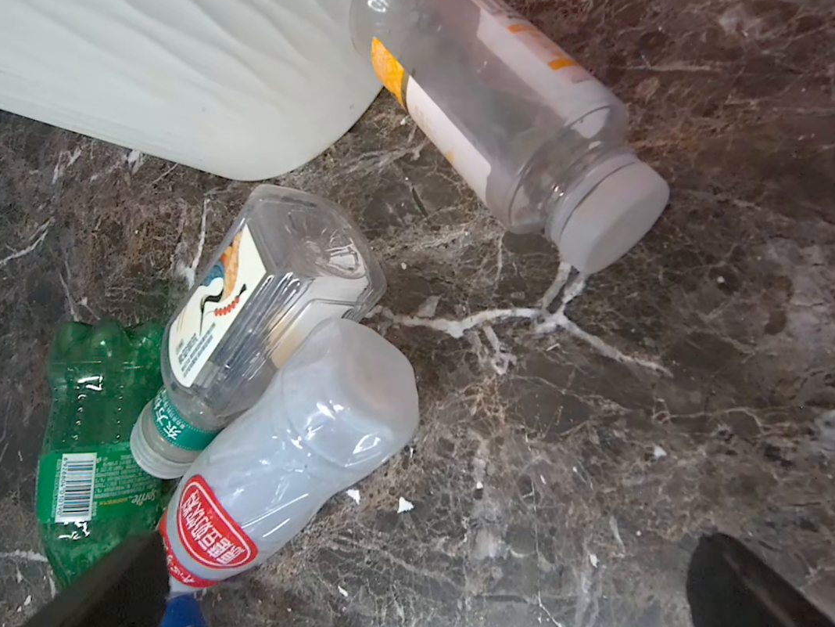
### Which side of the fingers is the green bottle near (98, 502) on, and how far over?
From here, 16.6 cm left.

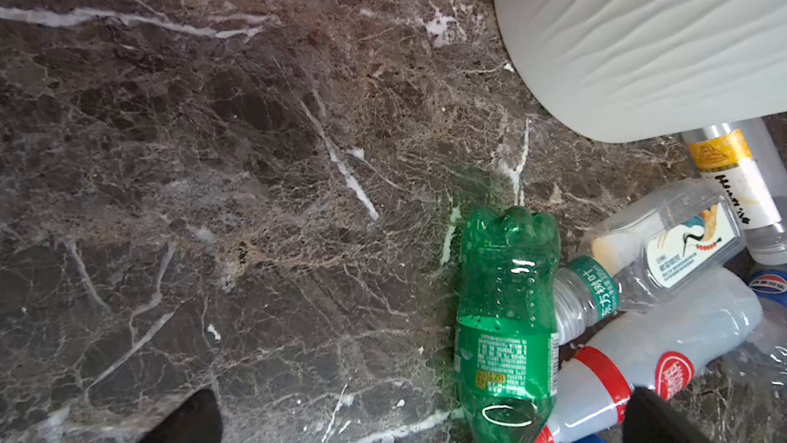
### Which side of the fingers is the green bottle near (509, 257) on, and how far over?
From here, 5.5 cm right.

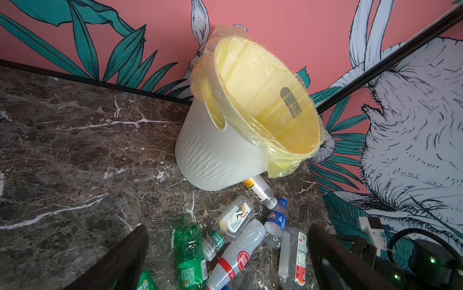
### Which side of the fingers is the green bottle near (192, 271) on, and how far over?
From here, 6.7 cm left.

